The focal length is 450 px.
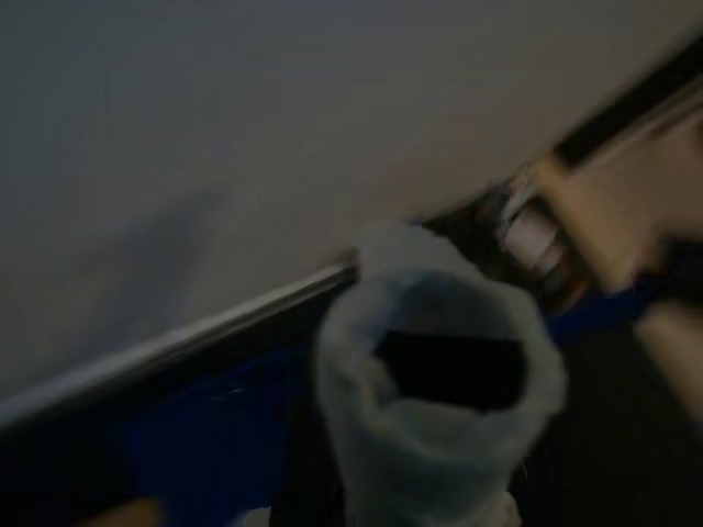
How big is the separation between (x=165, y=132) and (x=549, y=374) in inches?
10.01

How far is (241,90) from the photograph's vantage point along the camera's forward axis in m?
0.263

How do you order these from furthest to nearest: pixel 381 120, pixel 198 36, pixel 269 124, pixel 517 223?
pixel 517 223, pixel 381 120, pixel 269 124, pixel 198 36

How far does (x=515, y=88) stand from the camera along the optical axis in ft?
1.649

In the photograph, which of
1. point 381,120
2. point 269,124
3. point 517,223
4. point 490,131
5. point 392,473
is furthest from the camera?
point 517,223

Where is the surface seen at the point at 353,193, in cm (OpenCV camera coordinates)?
(-0.4, -7.7, 50.6)

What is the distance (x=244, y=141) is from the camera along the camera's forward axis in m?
0.307

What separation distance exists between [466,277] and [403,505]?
0.037 m

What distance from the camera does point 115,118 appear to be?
230 millimetres

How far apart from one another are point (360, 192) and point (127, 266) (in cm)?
25.9

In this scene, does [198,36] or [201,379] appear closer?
[198,36]

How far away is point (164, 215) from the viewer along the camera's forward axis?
33.4cm

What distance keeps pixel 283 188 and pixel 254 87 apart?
139 mm

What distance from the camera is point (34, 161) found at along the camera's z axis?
0.740 ft

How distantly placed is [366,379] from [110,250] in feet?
1.068

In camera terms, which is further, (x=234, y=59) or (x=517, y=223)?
(x=517, y=223)

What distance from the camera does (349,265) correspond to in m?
0.801

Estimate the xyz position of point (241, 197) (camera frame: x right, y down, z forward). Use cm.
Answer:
(-9.6, -5.4, 37.1)

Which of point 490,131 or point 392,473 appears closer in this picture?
point 392,473

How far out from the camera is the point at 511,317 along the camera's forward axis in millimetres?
73

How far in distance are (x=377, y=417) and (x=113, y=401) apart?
2.010ft

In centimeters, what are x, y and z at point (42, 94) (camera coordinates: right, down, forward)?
(-14.0, -7.5, 19.7)

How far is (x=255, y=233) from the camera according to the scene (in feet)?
1.481
